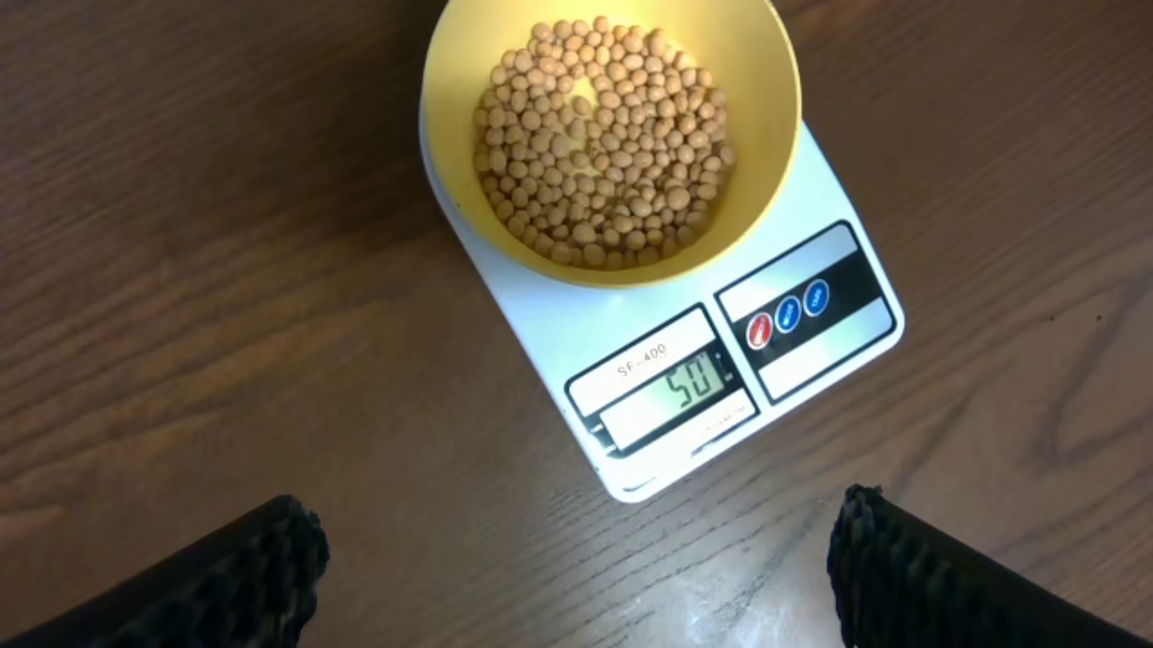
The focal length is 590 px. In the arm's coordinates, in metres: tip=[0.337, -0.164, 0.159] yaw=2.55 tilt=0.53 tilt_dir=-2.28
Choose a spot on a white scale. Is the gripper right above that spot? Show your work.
White scale: pixel (678, 360)
Spot straight below the gripper: (553, 428)
Error right in the image ≈ 0.051 m
Error up in the image ≈ 0.030 m
Image right, in the arm's axes = (cos(yaw), sin(yaw)) = (cos(2.55), sin(2.55)) = (-0.830, 0.558)
Image up, in the arm's axes = (-sin(yaw), cos(yaw)) = (-0.558, -0.830)
Move = error right × image right + error up × image up = 0.051 × (-0.830, 0.558) + 0.030 × (-0.558, -0.830) = (-0.059, 0.004) m
Goal = tip + move = (0.337, -0.164) + (-0.059, 0.004) = (0.278, -0.160) m
Distance to move = √((-0.059)² + 0.004²) = 0.059 m
Lined up (within 0.02 m)? 0.059 ≥ 0.02, so no
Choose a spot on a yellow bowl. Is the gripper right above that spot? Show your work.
Yellow bowl: pixel (730, 29)
Spot straight below the gripper: (553, 428)
Error right in the image ≈ 0.060 m
Error up in the image ≈ 0.150 m
Image right, in the arm's axes = (cos(yaw), sin(yaw)) = (cos(2.55), sin(2.55)) = (-0.830, 0.558)
Image up, in the arm's axes = (-sin(yaw), cos(yaw)) = (-0.558, -0.830)
Move = error right × image right + error up × image up = 0.060 × (-0.830, 0.558) + 0.150 × (-0.558, -0.830) = (-0.134, -0.091) m
Goal = tip + move = (0.337, -0.164) + (-0.134, -0.091) = (0.203, -0.255) m
Distance to move = √((-0.134)² + (-0.091)²) = 0.162 m
Lined up (within 0.02 m)? 0.162 ≥ 0.02, so no
